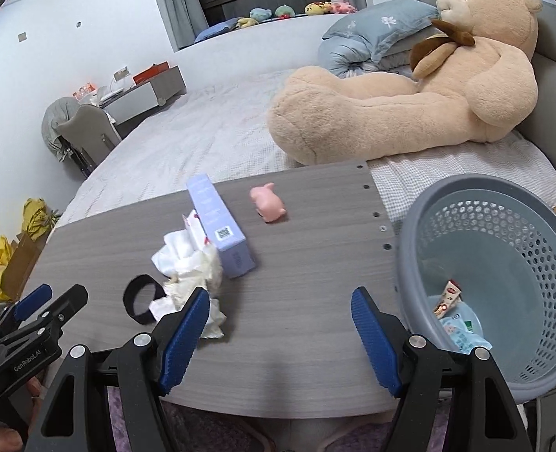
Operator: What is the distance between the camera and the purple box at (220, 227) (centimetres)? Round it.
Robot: 23
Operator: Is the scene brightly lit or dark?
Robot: The scene is brightly lit.
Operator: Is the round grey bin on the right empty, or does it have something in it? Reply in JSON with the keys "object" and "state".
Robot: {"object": "round grey bin", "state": "has something in it"}
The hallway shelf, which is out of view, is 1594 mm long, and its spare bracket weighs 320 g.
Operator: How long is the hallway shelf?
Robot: 1594 mm
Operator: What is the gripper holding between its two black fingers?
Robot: Nothing
